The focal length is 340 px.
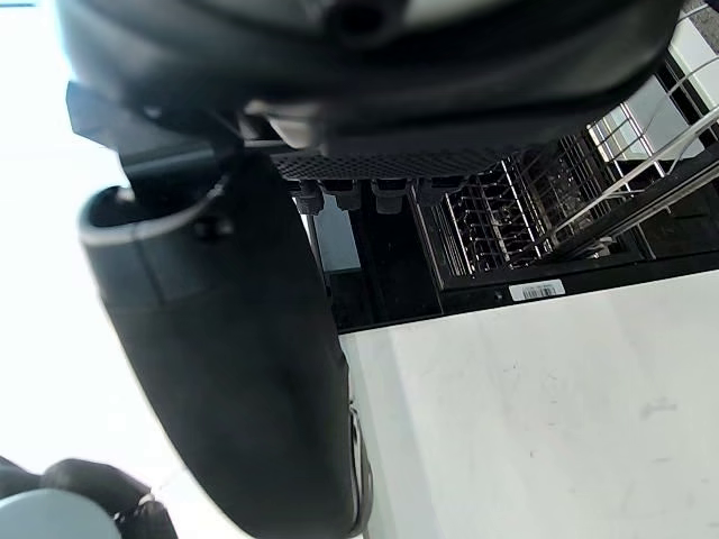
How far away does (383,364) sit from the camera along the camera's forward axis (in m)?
0.257

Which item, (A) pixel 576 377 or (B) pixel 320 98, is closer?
(B) pixel 320 98

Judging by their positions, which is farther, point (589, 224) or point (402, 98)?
point (589, 224)

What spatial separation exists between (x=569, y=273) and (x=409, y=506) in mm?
254

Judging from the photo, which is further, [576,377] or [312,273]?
[576,377]

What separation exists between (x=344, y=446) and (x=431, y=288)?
0.228 metres

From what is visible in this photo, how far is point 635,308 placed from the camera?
332 millimetres

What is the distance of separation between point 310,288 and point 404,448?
0.210 metres

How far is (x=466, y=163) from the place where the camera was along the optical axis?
0.075m

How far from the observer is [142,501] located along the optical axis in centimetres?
14.6

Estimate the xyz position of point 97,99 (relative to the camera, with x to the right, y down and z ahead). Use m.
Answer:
(-0.038, -0.025, 0.049)

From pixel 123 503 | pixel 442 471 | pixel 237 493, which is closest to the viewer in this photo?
pixel 237 493

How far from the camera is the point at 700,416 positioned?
0.301 m

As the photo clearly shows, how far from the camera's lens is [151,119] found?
5.0 centimetres

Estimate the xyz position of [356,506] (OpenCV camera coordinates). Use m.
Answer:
(-0.002, 0.059, 0.087)

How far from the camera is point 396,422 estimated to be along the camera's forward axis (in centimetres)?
24.3

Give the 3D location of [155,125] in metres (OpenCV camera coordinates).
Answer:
(-0.031, -0.022, 0.050)

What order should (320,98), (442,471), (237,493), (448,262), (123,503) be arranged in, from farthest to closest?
(448,262) > (442,471) > (123,503) > (237,493) > (320,98)

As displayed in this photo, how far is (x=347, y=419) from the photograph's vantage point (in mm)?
83

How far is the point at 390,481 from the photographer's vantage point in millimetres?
227

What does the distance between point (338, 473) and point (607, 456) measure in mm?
293

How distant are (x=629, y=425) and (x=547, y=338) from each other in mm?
94
